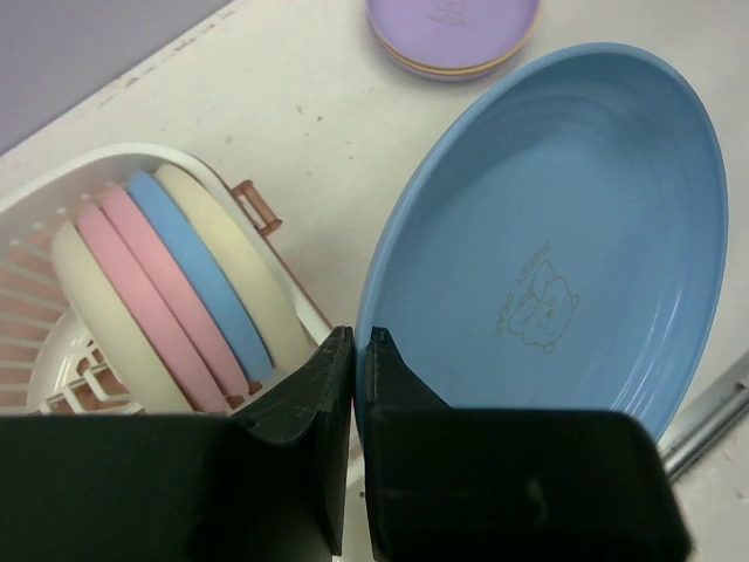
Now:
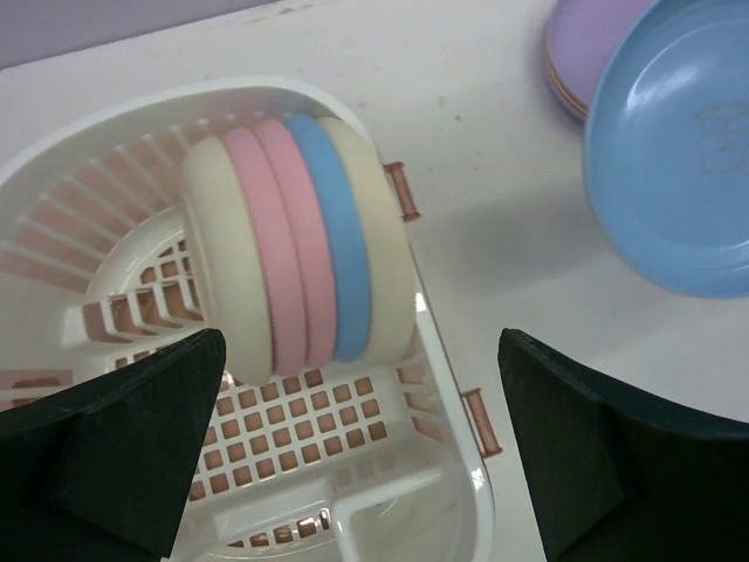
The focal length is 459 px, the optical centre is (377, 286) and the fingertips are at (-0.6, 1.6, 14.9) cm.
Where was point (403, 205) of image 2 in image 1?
[264, 218]
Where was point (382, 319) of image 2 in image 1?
[273, 335]
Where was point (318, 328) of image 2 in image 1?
[218, 361]
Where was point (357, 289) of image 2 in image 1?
[236, 318]
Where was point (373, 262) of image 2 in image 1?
[239, 284]
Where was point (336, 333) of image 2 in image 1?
[238, 361]
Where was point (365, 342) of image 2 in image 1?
[270, 359]
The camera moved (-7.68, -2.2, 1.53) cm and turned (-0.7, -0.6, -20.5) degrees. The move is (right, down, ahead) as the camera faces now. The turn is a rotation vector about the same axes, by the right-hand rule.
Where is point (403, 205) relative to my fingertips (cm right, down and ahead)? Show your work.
In image 1: (264, 218)
Lens distortion: small
Without the rotation = (264, 218) rotated by (0.7, 0.6, 20.5) degrees = (301, 178)
Shift in x = 301 - 403 = -102 px
Pixels from centre = 301 - 377 = -76 px
Depth = (focal length * move right - pixels from centre * move ahead) / shift = (459 * (-7.68) - (-76) * 1.53) / (-102) = (-3525.12 - (-116.28)) / (-102) = -3408.84 / (-102) = 33.4 cm
Right of the camera = (x - centre x) * depth / focal length = (403 - 377) * 33.4 / 459 = 1.9 cm
Down from the camera = (y - centre y) * depth / focal length = (205 - 286) * 33.4 / 459 = -5.9 cm
Offset = (right, down, depth) - fingertips = (1.9, -5.9, 33.4) - (-0.6, 1.6, 14.9) = (2.5, -7.5, 18.5) cm
Between the fingers? no
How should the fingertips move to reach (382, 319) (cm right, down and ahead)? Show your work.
In image 1: (273, 335)
Lens distortion: small
Without the rotation = (273, 335) rotated by (0.7, 0.6, 20.5) degrees = (268, 291)
Shift in x = 268 - 382 = -114 px
Pixels from centre = 268 - 377 = -109 px
Depth = (focal length * move right - pixels from centre * move ahead) / shift = (459 * (-7.68) - (-109) * 1.53) / (-114) = (-3525.12 - (-166.77)) / (-114) = -3358.35 / (-114) = 29.5 cm
Right of the camera = (x - centre x) * depth / focal length = (382 - 377) * 29.5 / 459 = 0.3 cm
Down from the camera = (y - centre y) * depth / focal length = (319 - 286) * 29.5 / 459 = 2.1 cm
Offset = (right, down, depth) - fingertips = (0.3, 2.1, 29.5) - (-0.6, 1.6, 14.9) = (0.9, 0.5, 14.6) cm
Between the fingers? no
